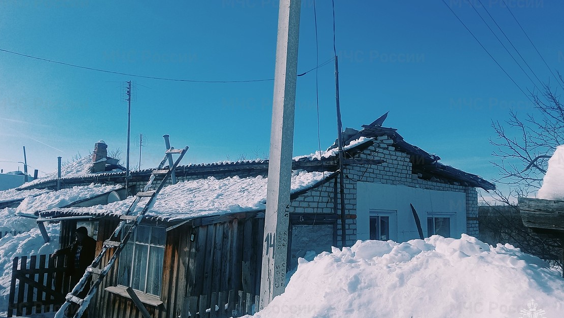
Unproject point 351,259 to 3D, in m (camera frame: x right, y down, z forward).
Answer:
(0.67, 0.96, 3.68)

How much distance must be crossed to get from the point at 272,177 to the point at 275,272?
3.63 ft

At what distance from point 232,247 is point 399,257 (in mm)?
4121

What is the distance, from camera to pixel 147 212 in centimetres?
650

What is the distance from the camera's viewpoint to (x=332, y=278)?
3390mm

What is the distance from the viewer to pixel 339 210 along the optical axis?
9.13 m

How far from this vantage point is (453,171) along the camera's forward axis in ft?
39.0

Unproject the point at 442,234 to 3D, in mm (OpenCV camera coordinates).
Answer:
(5097, 2398, 12101)

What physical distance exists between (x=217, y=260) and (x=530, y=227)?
203 inches

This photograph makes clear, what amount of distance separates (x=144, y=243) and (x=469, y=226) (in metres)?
10.4

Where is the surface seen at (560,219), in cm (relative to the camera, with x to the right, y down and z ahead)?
(187, 40, 254)

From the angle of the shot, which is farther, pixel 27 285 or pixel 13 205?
pixel 13 205

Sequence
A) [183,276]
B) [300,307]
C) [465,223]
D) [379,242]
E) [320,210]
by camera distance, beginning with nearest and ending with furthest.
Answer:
[300,307], [379,242], [183,276], [320,210], [465,223]

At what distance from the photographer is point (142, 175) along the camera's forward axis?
13.0 m

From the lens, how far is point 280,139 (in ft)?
15.1

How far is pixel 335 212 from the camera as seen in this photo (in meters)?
8.89

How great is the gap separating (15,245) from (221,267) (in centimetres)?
953

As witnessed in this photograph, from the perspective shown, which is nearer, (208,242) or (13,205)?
(208,242)

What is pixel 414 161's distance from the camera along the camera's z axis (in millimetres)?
11503

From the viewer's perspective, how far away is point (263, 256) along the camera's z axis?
458cm

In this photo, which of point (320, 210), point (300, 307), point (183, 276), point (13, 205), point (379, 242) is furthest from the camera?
point (13, 205)

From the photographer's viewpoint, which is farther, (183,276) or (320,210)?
(320,210)

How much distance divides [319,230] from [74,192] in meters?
8.79
